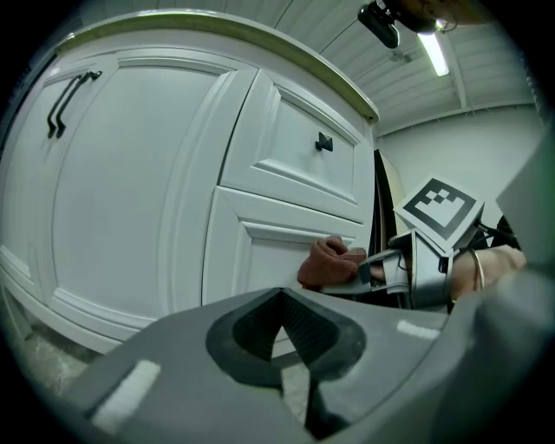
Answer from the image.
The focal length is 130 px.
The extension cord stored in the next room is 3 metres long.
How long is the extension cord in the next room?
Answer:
The extension cord is 3 metres long.
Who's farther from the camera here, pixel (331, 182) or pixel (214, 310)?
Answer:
pixel (331, 182)
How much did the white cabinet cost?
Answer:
Can't tell from the photo.
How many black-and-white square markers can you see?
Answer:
Just one.
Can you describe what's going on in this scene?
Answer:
A wide, fisheye view shows a white cabinet with panelled fronts and dark hardware, seen from behind a grey gripper. On the right, an arm wearing a device with a black-and-white square marker reaches toward the cabinet. A bright strip light shines on the ceiling above.
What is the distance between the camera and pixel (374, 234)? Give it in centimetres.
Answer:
147.2 centimeters
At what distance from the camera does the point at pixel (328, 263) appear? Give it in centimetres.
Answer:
13.2 centimeters
